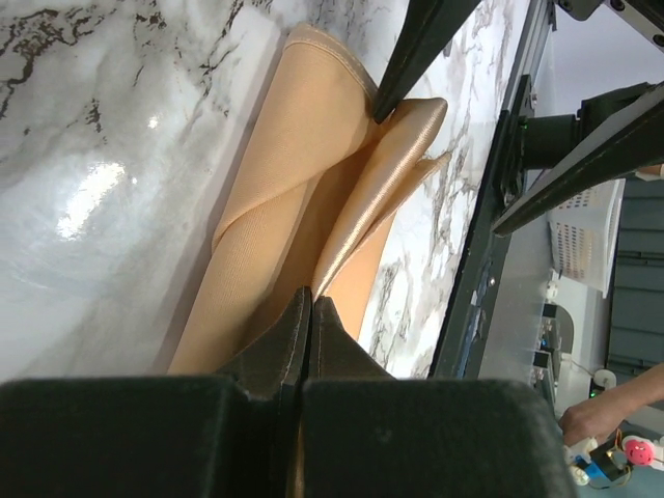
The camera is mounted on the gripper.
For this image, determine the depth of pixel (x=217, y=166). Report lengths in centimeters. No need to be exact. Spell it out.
Fourteen centimetres.
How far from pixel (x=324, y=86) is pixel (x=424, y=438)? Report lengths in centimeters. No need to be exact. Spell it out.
Fourteen centimetres.
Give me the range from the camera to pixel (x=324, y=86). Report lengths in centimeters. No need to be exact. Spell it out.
Fifteen centimetres.
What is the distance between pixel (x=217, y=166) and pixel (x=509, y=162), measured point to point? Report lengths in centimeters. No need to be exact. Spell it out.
Forty-one centimetres.
